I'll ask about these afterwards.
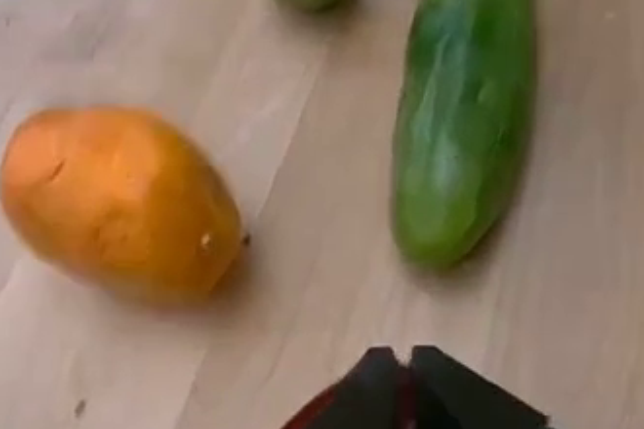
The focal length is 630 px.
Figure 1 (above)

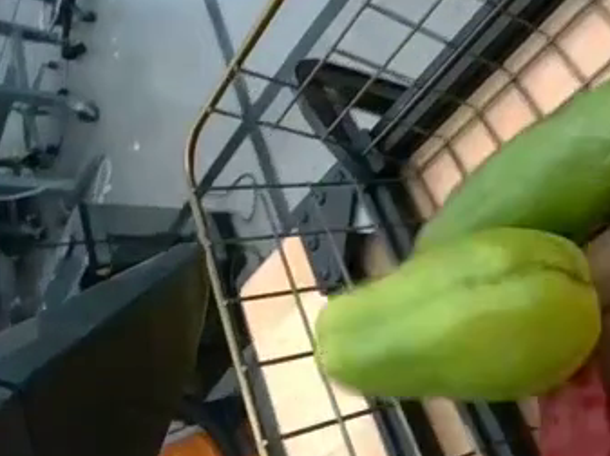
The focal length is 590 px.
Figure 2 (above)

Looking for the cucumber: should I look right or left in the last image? right
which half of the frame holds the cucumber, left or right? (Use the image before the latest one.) right
